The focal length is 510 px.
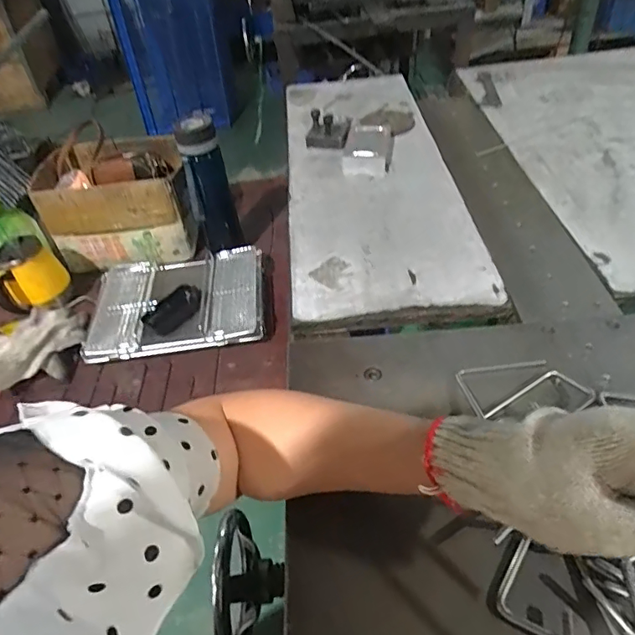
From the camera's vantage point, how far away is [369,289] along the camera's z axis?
577 millimetres

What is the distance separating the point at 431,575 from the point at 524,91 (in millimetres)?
923

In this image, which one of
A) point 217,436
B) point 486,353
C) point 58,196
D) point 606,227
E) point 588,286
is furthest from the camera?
point 58,196

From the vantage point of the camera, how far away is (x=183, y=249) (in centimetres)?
108.1

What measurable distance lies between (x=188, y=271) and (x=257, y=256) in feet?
0.481

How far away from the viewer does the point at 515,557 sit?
35.8 centimetres

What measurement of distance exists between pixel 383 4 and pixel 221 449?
5.801 ft

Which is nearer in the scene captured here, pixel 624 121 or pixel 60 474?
pixel 60 474

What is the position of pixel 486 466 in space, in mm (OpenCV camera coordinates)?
(91, 80, 276)

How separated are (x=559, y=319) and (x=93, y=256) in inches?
36.38

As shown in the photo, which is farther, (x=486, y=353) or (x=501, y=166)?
(x=501, y=166)

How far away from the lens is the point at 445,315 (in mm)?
555

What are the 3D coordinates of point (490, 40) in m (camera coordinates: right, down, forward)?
(0.843, -1.350, 2.508)

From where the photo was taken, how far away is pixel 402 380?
488 millimetres

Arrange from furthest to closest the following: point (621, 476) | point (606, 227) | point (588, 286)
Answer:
point (606, 227), point (588, 286), point (621, 476)

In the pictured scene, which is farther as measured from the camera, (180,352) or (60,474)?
(180,352)

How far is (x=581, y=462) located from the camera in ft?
0.792

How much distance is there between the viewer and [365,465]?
0.342m

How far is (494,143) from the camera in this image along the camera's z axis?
0.812 m

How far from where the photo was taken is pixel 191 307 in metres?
0.905

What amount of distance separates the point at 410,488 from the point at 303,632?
0.375 feet

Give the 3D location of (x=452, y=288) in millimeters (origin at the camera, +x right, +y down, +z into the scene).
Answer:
(150, -32, 570)

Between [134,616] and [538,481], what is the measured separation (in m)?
0.207
